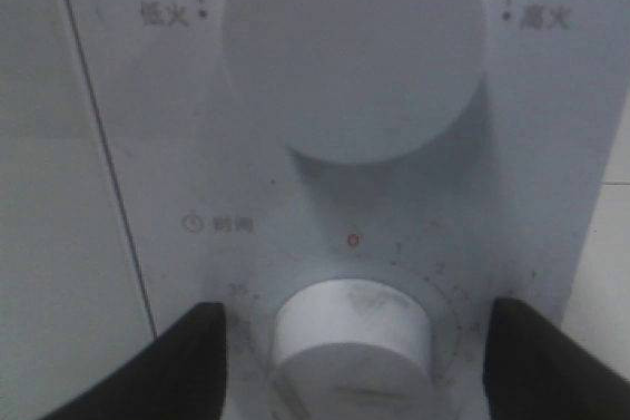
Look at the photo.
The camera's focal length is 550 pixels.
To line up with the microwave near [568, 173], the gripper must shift right.
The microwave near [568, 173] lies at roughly 10.5 cm from the camera.
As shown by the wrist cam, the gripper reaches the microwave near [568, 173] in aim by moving up.
